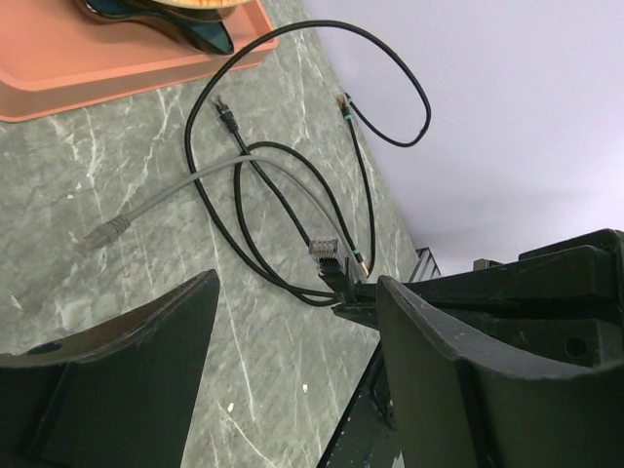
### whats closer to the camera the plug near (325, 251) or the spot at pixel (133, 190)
The plug near (325, 251).

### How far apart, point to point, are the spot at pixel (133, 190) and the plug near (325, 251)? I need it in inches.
9.6 in.

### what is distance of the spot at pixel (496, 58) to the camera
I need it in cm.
60.2 cm.

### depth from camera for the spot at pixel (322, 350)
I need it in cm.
47.3 cm.

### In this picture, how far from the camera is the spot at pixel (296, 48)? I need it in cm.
60.1 cm.

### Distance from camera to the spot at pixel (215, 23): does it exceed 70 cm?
Nope.

